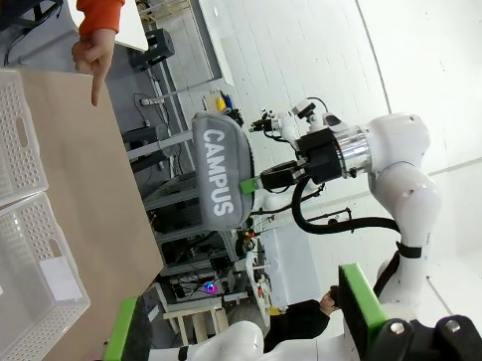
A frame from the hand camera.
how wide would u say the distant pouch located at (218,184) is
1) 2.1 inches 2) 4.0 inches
2) 4.0 inches
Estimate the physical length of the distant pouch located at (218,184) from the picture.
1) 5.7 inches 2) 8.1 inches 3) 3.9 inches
2) 8.1 inches
